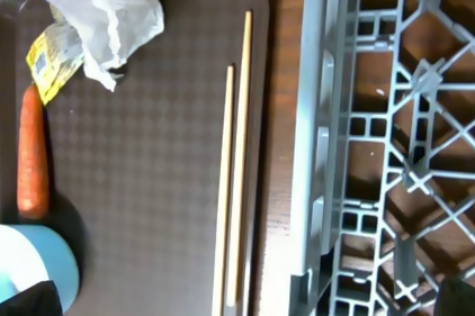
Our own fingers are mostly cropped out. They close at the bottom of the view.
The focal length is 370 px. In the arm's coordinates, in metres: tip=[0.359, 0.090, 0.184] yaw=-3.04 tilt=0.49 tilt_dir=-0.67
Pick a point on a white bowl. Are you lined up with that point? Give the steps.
White bowl: pixel (19, 274)
Where the gripper would land: (339, 210)
Offset right in the picture ~ -0.354 m
Offset up in the picture ~ -0.103 m
Picture right, in the arm's axes = (cos(yaw), sin(yaw)) = (cos(-3.04), sin(-3.04)) = (-0.995, -0.101)
Picture up, in the arm's axes = (-sin(yaw), cos(yaw)) = (0.101, -0.995)
Move = offset right * picture right + offset up * picture up = -0.354 * (-0.995, -0.101) + (-0.103) * (0.101, -0.995) = (0.342, 0.138) m
Goal = tip + move = (0.359, 0.090) + (0.342, 0.138) = (0.701, 0.228) m
Length of the move = sqrt(0.342**2 + 0.138**2) = 0.369 m
Lined up (within 0.02 m)? 0.369 >= 0.02, so no
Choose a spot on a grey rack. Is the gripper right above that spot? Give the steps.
Grey rack: pixel (458, 179)
Where the gripper would land: (339, 210)
Offset right in the picture ~ 0.072 m
Offset up in the picture ~ 0.021 m
Picture right, in the arm's axes = (cos(yaw), sin(yaw)) = (cos(-3.04), sin(-3.04)) = (-0.995, -0.101)
Picture up, in the arm's axes = (-sin(yaw), cos(yaw)) = (0.101, -0.995)
Move = offset right * picture right + offset up * picture up = 0.072 * (-0.995, -0.101) + 0.021 * (0.101, -0.995) = (-0.070, -0.028) m
Goal = tip + move = (0.359, 0.090) + (-0.070, -0.028) = (0.289, 0.062) m
Length of the move = sqrt((-0.070)**2 + (-0.028)**2) = 0.075 m
Lined up (within 0.02 m)? 0.075 >= 0.02, so no
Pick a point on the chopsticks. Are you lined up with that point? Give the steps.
Chopsticks: pixel (239, 190)
Where the gripper would land: (339, 210)
Offset right in the picture ~ -0.086 m
Offset up in the picture ~ 0.006 m
Picture right, in the arm's axes = (cos(yaw), sin(yaw)) = (cos(-3.04), sin(-3.04)) = (-0.995, -0.101)
Picture up, in the arm's axes = (-sin(yaw), cos(yaw)) = (0.101, -0.995)
Move = offset right * picture right + offset up * picture up = -0.086 * (-0.995, -0.101) + 0.006 * (0.101, -0.995) = (0.086, 0.003) m
Goal = tip + move = (0.359, 0.090) + (0.086, 0.003) = (0.445, 0.093) m
Length of the move = sqrt(0.086**2 + 0.003**2) = 0.086 m
Lined up (within 0.02 m)? 0.086 >= 0.02, so no
